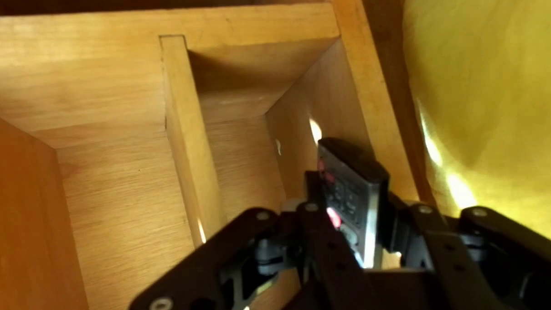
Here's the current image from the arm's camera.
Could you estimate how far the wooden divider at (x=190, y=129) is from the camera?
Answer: 0.133 meters
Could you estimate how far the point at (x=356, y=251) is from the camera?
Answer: 0.149 meters
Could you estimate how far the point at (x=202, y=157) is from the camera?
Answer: 0.133 meters
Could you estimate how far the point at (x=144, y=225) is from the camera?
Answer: 0.252 meters
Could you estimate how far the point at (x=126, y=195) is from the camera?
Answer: 0.252 meters
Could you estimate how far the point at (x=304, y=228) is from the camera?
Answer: 0.113 meters
